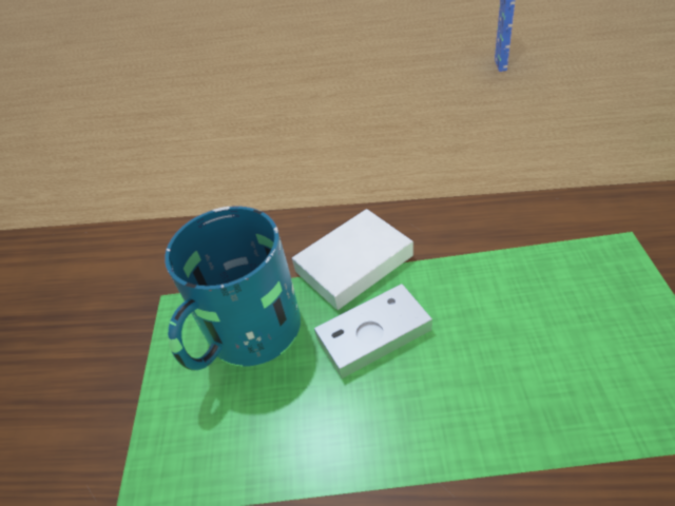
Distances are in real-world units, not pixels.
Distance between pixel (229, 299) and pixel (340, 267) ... 134 millimetres
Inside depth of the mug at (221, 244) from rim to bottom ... 102 millimetres
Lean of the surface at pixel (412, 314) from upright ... 90 degrees
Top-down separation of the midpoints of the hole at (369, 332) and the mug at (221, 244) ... 110 millimetres
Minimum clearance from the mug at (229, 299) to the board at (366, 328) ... 18 millimetres
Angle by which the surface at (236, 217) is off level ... 90 degrees
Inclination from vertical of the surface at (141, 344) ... 90 degrees
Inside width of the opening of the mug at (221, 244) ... 83 millimetres
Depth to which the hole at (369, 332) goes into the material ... 4 millimetres
